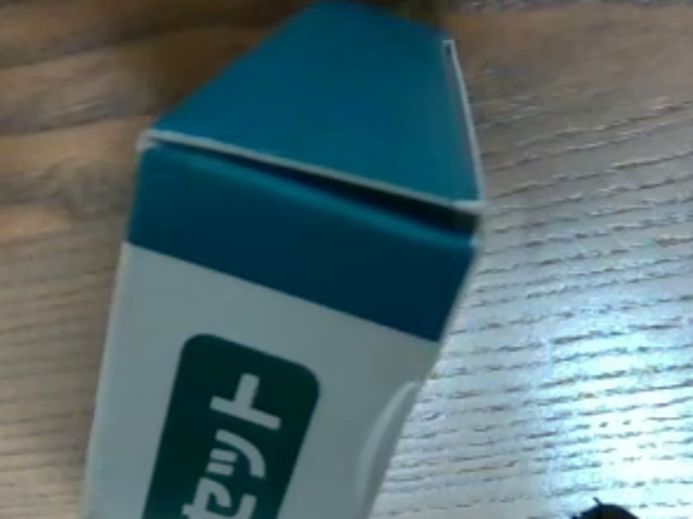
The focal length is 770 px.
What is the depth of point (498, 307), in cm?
13.1
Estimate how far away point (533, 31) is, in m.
0.110
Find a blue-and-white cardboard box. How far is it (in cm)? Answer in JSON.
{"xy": [309, 201], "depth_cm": 4.3}
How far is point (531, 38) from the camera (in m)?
0.111
